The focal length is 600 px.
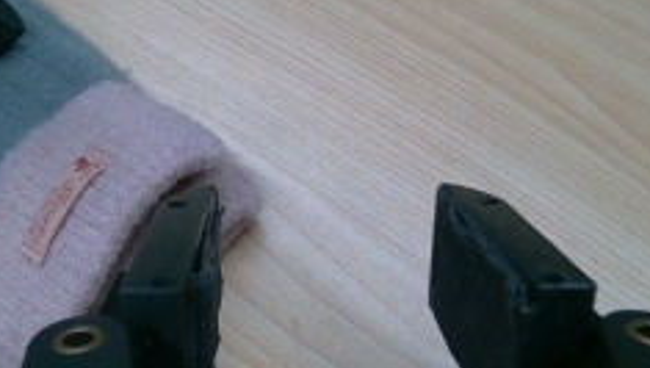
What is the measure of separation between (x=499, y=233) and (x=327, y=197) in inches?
4.43

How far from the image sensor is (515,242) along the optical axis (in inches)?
3.25

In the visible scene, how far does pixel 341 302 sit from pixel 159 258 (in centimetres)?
10.7

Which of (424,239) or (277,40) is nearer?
(424,239)

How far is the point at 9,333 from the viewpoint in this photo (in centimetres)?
13.7

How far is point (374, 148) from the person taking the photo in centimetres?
20.6

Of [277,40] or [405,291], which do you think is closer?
[405,291]

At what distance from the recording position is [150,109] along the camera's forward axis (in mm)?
166

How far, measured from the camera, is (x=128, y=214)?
0.468 ft

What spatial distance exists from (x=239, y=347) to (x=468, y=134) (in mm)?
105

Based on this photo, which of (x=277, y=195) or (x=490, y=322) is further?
(x=277, y=195)

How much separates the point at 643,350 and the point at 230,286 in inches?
5.05

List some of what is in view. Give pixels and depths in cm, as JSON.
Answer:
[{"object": "glove", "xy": [65, 219], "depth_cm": 14.5}]

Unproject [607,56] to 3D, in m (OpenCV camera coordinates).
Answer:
(0.104, -0.047, 0.231)

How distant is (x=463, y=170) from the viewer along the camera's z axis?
20.4cm

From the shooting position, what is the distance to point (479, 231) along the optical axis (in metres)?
0.087

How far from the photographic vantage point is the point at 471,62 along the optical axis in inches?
8.90

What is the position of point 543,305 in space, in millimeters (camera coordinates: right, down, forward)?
(25, 14, 72)
